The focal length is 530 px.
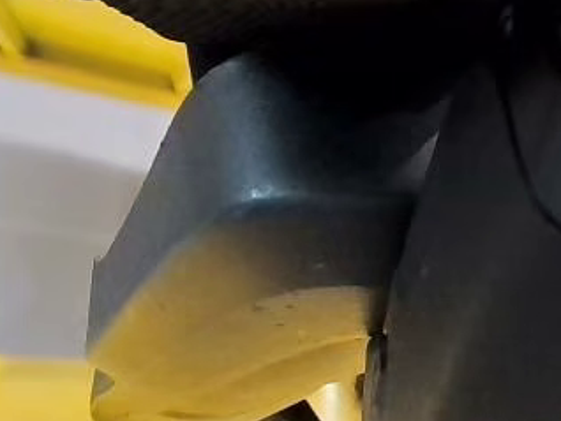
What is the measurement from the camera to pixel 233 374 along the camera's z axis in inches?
5.38

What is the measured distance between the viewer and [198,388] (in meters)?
0.150

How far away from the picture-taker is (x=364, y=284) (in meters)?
0.090

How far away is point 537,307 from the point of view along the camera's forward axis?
0.212ft

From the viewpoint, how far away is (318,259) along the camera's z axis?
0.288ft

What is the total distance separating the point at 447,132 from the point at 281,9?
29 millimetres

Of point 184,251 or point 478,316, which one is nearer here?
point 478,316

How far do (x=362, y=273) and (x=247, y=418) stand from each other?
0.107 meters

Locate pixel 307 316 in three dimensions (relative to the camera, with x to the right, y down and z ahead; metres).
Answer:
(0.005, 0.019, 0.101)

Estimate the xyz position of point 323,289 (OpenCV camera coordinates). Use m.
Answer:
(0.008, 0.013, 0.092)

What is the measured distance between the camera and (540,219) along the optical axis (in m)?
0.059

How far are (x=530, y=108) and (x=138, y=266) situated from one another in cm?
8.7

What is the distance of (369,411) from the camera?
0.103m

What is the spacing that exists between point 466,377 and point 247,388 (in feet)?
0.274

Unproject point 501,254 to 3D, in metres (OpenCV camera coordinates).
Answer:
(0.027, 0.006, 0.064)

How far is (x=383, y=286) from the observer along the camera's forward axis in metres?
0.089

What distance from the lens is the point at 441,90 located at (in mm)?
79

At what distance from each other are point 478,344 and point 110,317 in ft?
0.306

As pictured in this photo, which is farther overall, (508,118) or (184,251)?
(184,251)
